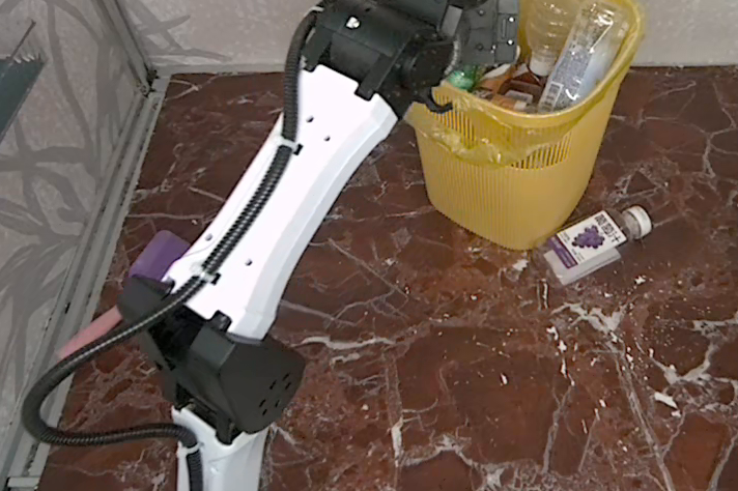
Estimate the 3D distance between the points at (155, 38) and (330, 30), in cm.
80.6
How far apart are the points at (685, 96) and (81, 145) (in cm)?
91.1
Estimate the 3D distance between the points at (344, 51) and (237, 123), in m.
0.70
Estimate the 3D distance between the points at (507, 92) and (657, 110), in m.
0.34
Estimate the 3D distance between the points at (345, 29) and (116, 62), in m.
0.83
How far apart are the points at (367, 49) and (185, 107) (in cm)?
77.2
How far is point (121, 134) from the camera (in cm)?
121.5
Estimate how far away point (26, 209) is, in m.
0.97
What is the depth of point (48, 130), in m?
1.03
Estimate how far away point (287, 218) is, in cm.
49.2
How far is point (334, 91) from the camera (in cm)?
51.3
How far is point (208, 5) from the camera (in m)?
1.16
